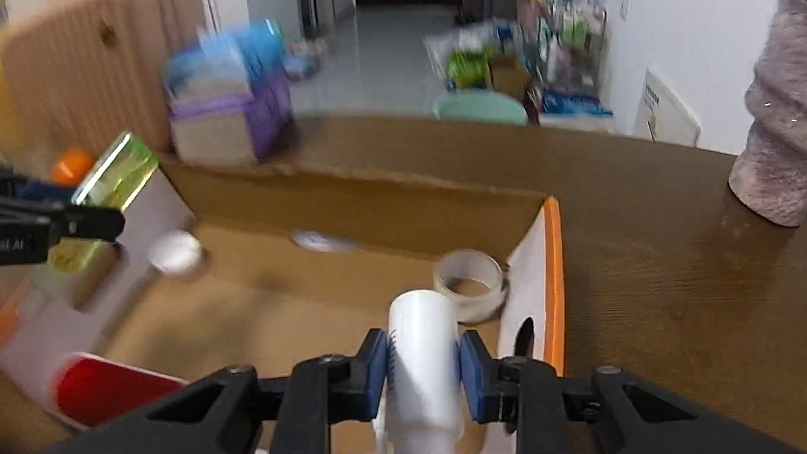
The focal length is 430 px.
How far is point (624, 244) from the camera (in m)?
0.34
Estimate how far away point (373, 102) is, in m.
2.44
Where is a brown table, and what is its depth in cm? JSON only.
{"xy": [683, 254], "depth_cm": 33.1}
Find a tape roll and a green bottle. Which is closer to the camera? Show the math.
Tape roll: at (468, 283), depth: about 29.9 cm
Green bottle: at (108, 196), depth: about 19.6 cm
Comparison: 19.6 < 29.9
Closer to the camera: green bottle
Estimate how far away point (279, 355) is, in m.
0.26
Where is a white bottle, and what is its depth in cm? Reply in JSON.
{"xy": [424, 359], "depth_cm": 13.3}
